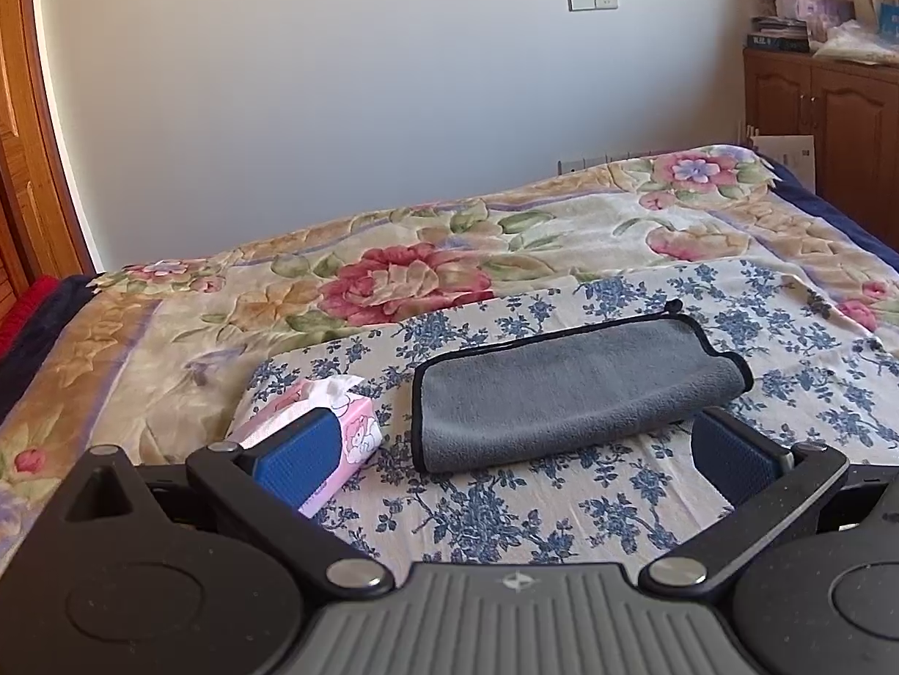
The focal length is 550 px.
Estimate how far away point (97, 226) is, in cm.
156.4
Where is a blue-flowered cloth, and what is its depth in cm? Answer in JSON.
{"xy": [845, 365], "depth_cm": 47.9}
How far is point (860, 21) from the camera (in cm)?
142.2
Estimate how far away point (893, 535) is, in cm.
5.9
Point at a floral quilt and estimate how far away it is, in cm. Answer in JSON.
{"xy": [405, 277], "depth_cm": 84.2}
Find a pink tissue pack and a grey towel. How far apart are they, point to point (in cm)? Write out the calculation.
Pink tissue pack: pixel (360, 434), depth ≈ 43.2 cm
Grey towel: pixel (574, 391), depth ≈ 50.1 cm
Difference across the image ≈ 18.6 cm
Depth difference = 50.1 - 43.2 = 6.9 cm
Distance = √(difference across the image² + depth difference²) = √(18.6² + 6.9²) = 19.8 cm
